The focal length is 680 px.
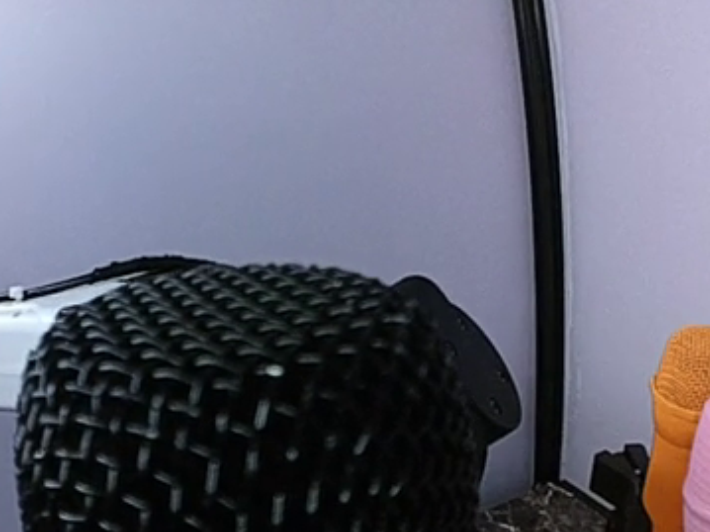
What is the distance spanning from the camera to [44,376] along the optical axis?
63mm

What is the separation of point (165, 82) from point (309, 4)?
181 mm

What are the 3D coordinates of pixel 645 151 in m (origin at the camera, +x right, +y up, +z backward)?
(0.329, 0.128, -0.711)

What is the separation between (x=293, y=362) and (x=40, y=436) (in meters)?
0.03

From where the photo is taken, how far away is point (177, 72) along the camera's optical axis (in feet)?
2.15

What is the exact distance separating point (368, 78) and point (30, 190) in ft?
1.27

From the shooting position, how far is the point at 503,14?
812 millimetres

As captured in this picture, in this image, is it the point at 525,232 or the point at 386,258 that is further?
the point at 525,232

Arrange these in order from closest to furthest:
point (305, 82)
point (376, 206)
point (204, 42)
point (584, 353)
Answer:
point (204, 42) → point (305, 82) → point (376, 206) → point (584, 353)

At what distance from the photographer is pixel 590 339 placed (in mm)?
859

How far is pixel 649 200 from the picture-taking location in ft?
2.37

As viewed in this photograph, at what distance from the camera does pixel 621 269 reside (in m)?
0.78

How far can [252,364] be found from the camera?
2.38 inches

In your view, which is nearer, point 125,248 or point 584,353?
point 125,248

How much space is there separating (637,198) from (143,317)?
2.497 feet

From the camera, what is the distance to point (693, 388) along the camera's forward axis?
0.30 metres

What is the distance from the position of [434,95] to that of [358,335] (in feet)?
2.48

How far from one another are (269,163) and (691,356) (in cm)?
50.8

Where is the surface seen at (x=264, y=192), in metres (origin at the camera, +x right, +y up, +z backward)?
(-0.097, 0.078, -0.718)

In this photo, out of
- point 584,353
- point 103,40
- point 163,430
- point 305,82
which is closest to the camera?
point 163,430

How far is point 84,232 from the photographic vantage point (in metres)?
0.64

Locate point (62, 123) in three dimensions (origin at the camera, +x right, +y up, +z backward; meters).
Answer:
(-0.285, 0.142, -0.613)

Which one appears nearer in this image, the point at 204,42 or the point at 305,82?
the point at 204,42
